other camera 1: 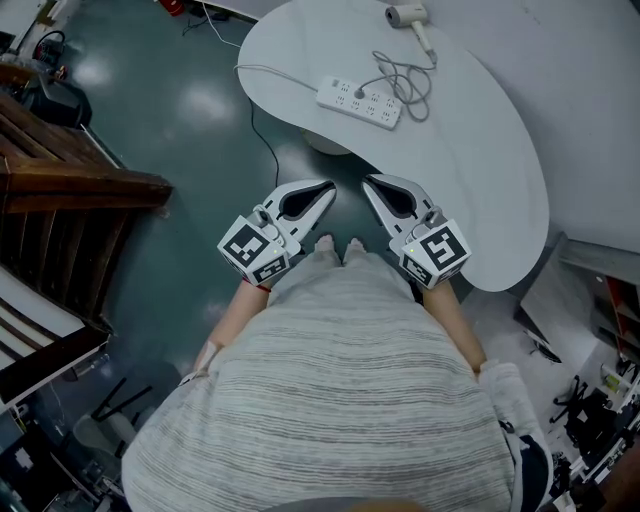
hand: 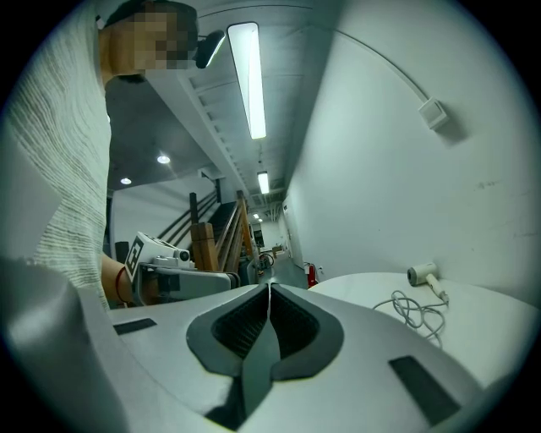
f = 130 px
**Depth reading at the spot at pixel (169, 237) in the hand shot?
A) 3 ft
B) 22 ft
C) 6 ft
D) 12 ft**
C

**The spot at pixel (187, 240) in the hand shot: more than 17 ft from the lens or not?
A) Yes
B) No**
B

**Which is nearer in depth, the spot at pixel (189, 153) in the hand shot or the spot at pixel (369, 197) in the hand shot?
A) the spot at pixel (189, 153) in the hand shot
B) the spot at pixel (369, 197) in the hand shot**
B

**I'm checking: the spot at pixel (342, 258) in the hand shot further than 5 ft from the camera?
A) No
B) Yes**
A

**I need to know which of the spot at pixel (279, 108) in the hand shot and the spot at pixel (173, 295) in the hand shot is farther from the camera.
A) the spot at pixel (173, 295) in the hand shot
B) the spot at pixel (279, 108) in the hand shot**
B

